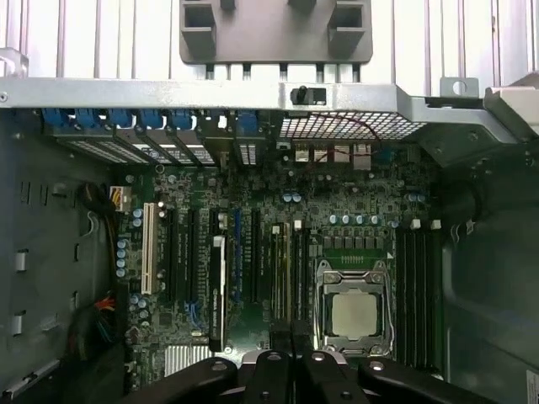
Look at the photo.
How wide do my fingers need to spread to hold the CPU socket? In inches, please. 2.9
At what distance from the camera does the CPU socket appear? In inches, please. 12.6
